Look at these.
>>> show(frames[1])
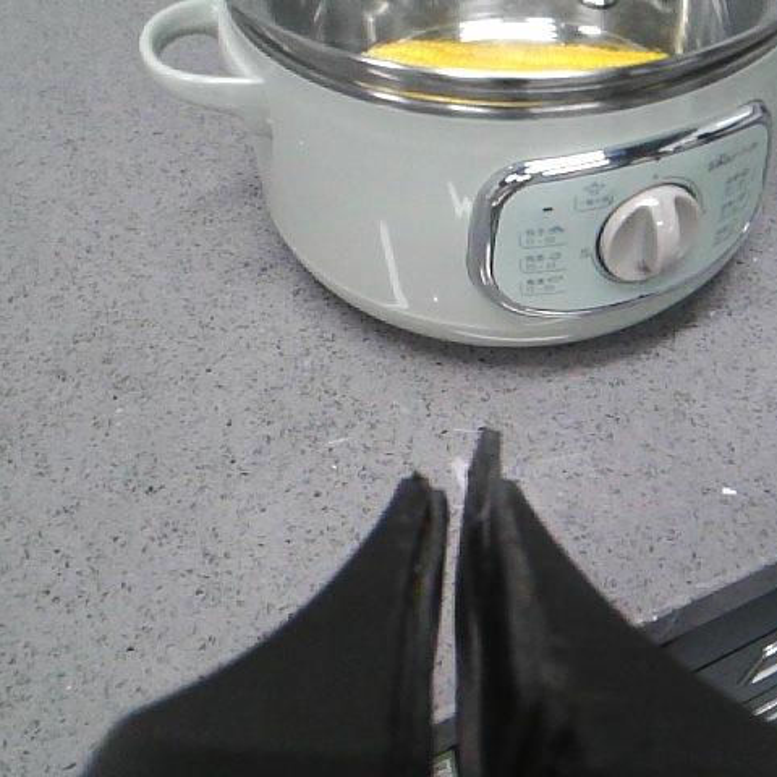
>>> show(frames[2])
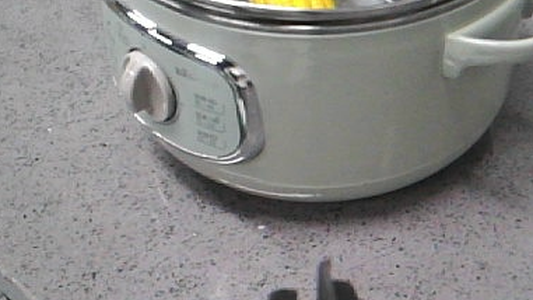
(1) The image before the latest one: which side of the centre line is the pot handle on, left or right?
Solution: Left.
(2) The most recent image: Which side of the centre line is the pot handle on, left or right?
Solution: Right.
